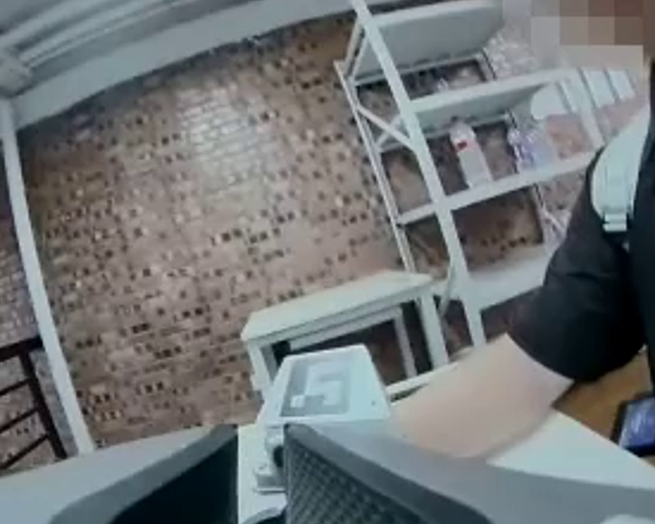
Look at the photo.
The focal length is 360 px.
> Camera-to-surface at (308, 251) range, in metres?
about 2.05 m
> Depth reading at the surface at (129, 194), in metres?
about 1.91 m
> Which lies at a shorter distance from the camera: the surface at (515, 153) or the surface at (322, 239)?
the surface at (515, 153)
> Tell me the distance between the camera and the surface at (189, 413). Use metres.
about 1.94 m
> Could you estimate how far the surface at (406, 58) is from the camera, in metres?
about 2.00 m
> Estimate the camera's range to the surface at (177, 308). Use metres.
about 1.94 m
